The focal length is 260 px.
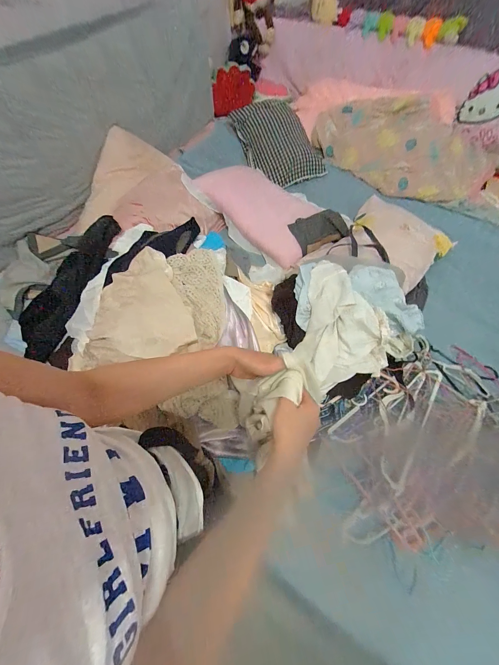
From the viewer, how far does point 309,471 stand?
764 millimetres

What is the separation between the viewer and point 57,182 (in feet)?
3.837

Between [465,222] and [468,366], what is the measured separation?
82.0 centimetres

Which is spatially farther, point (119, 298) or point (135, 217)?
point (135, 217)

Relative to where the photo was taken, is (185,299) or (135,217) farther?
(135,217)

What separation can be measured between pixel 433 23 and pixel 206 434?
2.327 m

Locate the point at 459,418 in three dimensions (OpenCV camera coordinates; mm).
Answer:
(633, 261, 771)

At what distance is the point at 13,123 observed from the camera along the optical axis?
2.717 feet

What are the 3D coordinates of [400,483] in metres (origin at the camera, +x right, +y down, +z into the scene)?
(0.413, 0.414, 0.701)

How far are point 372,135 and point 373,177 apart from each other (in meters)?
0.268

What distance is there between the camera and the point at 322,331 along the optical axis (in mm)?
805

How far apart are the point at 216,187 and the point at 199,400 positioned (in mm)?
1055

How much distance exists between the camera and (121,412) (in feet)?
1.171

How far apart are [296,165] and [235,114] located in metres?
0.503

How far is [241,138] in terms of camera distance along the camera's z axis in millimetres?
1585

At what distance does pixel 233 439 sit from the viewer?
2.484 ft

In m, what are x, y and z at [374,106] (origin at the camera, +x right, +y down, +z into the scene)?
(0.718, -1.300, 1.473)

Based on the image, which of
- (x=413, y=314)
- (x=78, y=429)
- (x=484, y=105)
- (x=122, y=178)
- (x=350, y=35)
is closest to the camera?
(x=78, y=429)

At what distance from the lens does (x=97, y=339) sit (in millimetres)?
713

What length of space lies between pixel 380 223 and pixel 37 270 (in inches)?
58.58

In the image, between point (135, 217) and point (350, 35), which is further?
point (350, 35)

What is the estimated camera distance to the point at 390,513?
2.194 feet

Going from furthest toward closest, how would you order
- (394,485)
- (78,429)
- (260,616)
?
(260,616), (394,485), (78,429)
